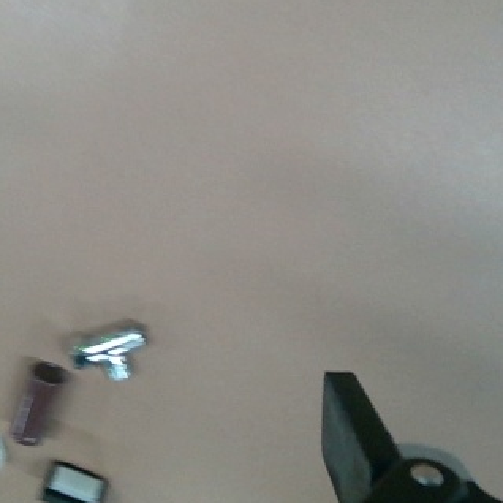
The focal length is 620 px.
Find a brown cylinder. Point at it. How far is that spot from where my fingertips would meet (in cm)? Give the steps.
Where the fingertips would meet: at (142, 406), depth ≈ 16.4 cm
Brown cylinder: at (46, 377), depth ≈ 48.5 cm
Forward = object depth - fingertip depth = 48.5 - 16.4 = 32.1 cm
Right of the fingertips ≈ -9.6 cm
Down from the fingertips ≈ 9.9 cm
Straight-line distance = √(forward² + right² + down²) = √(32.1² + (-9.6)² + 9.9²) = 34.9 cm
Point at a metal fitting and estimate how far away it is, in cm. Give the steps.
Location: (106, 348)
Opposite edges: (75, 365), (141, 347)
Size in the image = √((141 - 75)² + (365 - 347)²) = 68 px
True size ≈ 5.3 cm
Distance = focal length × true size / size in the image = 620 × 5.3 / 68 = 48.3 cm
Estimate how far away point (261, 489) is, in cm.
51.2
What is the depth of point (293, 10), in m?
0.447
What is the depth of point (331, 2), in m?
0.445
